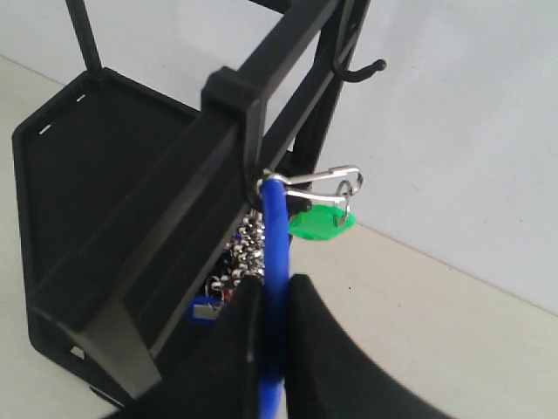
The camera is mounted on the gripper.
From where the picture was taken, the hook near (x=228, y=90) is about 11 centimeters away.
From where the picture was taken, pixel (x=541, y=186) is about 39 centimeters away.
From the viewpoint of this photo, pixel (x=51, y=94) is 63 centimeters away.
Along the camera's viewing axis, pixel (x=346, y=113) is 43 centimeters out.
